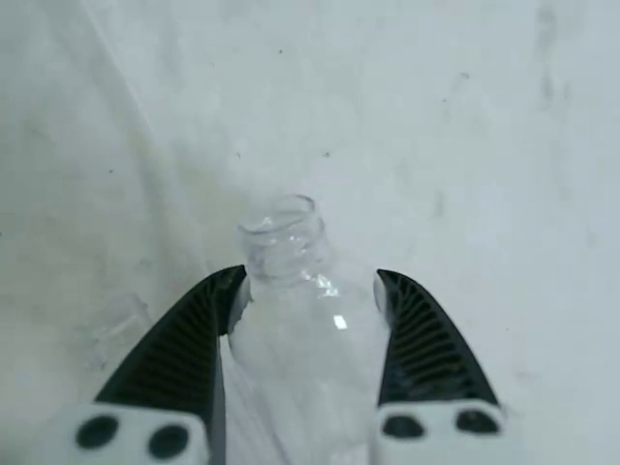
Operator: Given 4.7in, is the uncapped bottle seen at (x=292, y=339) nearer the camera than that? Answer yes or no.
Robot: No
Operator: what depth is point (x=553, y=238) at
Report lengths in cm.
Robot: 18.1cm
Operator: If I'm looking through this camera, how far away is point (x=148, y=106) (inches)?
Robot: 5.8in
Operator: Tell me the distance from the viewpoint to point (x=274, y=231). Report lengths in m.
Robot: 0.157m
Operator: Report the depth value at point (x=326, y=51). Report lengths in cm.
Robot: 15.6cm
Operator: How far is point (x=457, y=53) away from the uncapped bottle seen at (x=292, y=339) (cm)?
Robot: 12.5cm
